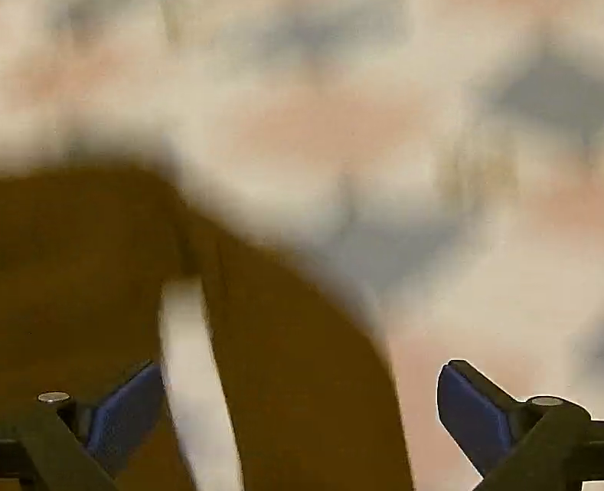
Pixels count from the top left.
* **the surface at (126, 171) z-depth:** 468 mm
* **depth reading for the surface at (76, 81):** 534 mm
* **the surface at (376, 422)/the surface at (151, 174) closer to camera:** the surface at (376, 422)
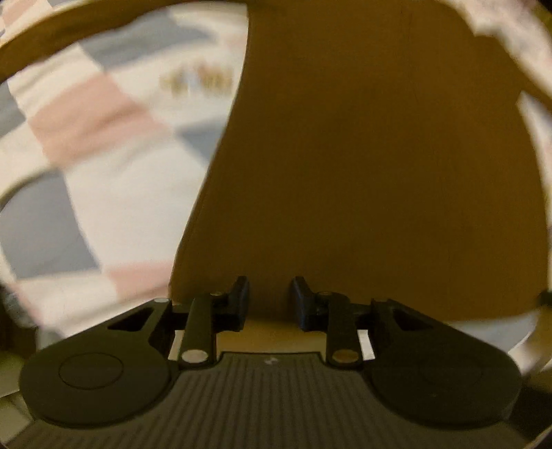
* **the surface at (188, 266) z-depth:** 161 mm
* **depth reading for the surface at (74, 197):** 187 mm
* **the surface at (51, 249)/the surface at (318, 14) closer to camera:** the surface at (51, 249)
